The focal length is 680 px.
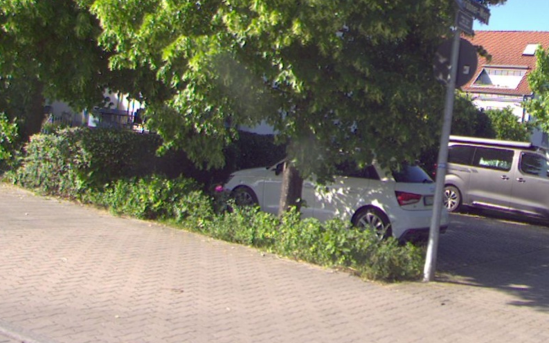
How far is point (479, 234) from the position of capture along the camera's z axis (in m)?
13.3

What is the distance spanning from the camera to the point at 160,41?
27.1ft

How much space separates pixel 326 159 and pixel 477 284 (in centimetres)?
247

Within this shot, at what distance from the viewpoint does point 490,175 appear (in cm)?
1680

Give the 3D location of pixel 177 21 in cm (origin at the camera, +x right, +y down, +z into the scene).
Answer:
(-108, -166, 813)

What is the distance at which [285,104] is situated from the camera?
883cm

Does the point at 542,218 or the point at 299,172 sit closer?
the point at 299,172

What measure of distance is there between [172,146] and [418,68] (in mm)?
3989

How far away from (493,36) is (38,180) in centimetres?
5127

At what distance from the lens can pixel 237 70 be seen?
7.73 meters

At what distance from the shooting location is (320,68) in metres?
7.98

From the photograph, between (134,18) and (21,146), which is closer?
(134,18)

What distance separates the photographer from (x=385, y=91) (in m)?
7.97

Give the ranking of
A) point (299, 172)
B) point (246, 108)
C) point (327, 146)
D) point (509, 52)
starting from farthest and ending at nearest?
point (509, 52)
point (246, 108)
point (299, 172)
point (327, 146)

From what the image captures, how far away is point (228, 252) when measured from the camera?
336 inches

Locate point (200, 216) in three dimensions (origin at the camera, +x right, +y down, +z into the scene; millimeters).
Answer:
(-1001, 607, 9976)

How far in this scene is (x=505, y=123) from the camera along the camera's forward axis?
136 feet

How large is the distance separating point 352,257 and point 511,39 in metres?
52.6

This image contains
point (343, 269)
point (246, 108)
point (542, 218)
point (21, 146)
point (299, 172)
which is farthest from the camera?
point (542, 218)

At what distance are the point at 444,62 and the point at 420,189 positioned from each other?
2399 millimetres

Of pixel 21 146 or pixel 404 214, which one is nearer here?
pixel 404 214

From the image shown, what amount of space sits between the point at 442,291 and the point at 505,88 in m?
46.1

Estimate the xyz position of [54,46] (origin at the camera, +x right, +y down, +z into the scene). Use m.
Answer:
(-3.51, -1.96, 11.88)
